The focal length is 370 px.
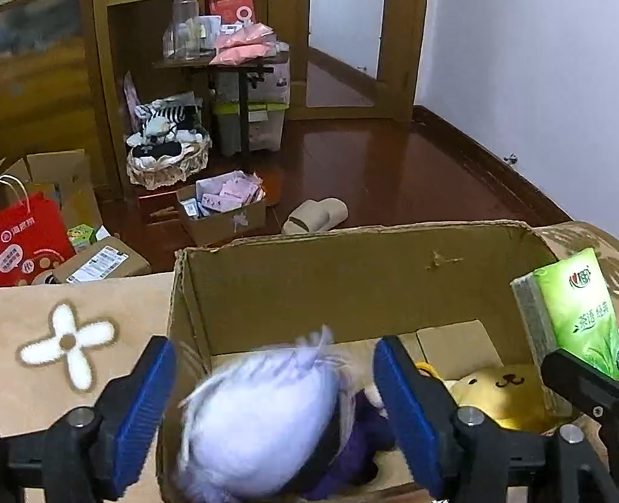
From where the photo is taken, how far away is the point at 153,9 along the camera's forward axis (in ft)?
3.230

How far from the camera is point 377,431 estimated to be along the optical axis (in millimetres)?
157

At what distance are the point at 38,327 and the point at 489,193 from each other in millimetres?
1681

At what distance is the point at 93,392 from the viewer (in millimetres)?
231

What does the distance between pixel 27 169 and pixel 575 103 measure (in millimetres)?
1930

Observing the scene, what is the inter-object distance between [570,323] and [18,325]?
0.413 m

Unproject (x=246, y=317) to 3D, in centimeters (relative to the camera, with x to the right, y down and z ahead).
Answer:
(-4.3, 4.5, 24.9)

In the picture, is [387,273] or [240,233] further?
[240,233]

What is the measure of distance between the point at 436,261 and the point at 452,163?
1.644 meters

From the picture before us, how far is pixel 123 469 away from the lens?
0.192 feet

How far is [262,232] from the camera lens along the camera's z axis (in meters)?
1.120

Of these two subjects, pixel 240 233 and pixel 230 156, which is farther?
pixel 230 156

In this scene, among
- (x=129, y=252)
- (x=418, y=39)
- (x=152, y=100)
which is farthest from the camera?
(x=418, y=39)

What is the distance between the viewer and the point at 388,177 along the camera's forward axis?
1.517 meters

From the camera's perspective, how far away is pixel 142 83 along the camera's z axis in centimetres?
115.4

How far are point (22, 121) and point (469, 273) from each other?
1.375 meters

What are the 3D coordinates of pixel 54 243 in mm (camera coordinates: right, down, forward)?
(-605, -17, 733)

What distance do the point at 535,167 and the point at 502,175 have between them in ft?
0.657

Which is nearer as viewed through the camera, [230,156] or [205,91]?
[205,91]

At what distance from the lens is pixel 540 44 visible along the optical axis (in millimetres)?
1099

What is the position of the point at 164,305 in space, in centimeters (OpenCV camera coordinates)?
(-12.6, 4.8, 30.4)

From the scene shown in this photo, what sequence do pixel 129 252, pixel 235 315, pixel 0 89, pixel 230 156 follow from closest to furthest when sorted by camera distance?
pixel 235 315
pixel 129 252
pixel 0 89
pixel 230 156

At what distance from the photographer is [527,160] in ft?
4.456
